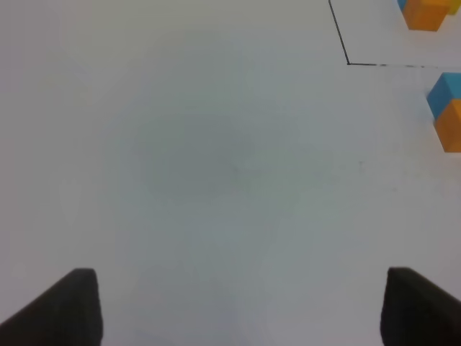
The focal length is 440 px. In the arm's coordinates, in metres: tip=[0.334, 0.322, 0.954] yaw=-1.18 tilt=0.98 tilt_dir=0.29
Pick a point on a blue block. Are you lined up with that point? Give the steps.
Blue block: pixel (445, 92)
Spot straight below the gripper: below the picture
Gap right in the picture ≈ 0.257 m
Gap up in the picture ≈ 0.289 m
Picture right, in the arm's axes = (cos(yaw), sin(yaw)) = (cos(-1.18), sin(-1.18)) = (0.381, -0.925)
Picture up, in the arm's axes = (-sin(yaw), cos(yaw)) = (0.925, 0.381)
Move = gap right × picture right + gap up × picture up = 0.257 × (0.381, -0.925) + 0.289 × (0.925, 0.381) = (0.365, -0.128) m
Goal = tip + move = (0.334, 0.322) + (0.365, -0.128) = (0.699, 0.194) m
Distance to move = √(0.365² + (-0.128)²) = 0.387 m
Lined up (within 0.02 m)? 0.387 ≥ 0.02, so no
